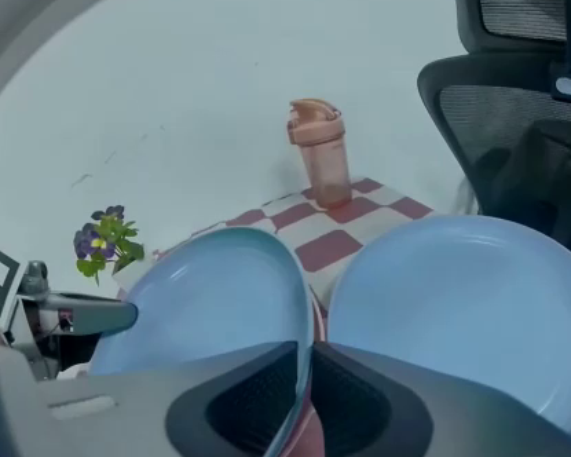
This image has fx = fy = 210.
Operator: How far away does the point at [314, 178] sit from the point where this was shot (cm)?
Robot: 35.5 cm
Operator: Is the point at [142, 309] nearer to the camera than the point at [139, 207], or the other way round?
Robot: The point at [142, 309]
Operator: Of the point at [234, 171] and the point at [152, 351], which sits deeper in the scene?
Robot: The point at [234, 171]
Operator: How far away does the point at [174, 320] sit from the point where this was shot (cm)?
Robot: 18.0 cm
